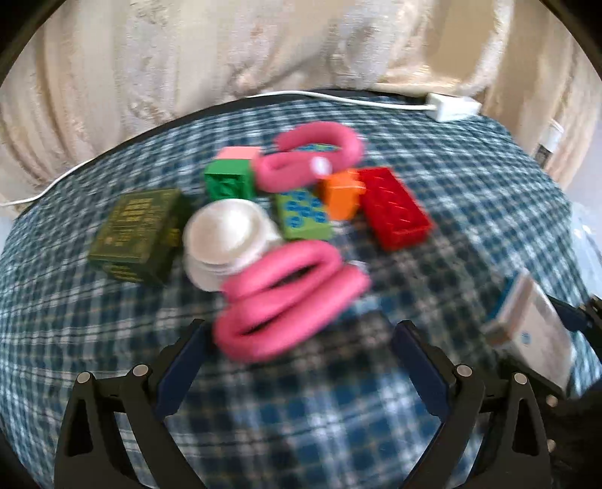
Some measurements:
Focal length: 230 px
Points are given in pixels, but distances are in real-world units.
The Euclidean distance from pixel [148, 342] to pixel [140, 98] measures 361mm.
Pixel [297, 284] lies at roughly 117mm from the camera.
Going straight from pixel [144, 343] to pixel [426, 204] covers 232mm.
Comparing pixel [140, 98] with pixel [148, 342], the nearer to the camera is pixel [148, 342].
The photo places pixel [426, 204] at a depth of 173mm.
The distance between the lens and pixel [144, 343] is 110mm.
